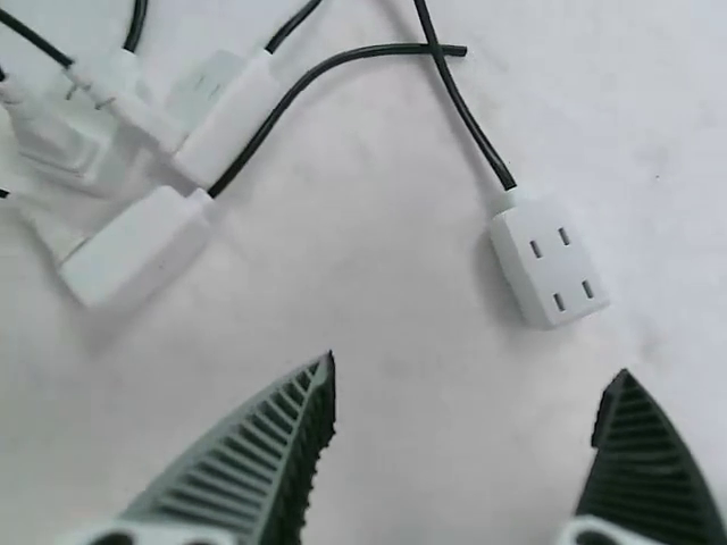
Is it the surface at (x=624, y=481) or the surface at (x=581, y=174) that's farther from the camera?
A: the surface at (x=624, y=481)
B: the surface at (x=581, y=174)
B

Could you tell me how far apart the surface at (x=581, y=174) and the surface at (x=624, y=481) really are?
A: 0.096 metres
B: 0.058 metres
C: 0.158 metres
C

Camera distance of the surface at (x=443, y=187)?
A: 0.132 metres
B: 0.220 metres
B

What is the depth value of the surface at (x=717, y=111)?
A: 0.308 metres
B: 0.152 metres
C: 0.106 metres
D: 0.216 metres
D

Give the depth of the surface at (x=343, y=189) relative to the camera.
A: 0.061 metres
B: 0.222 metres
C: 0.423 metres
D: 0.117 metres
B

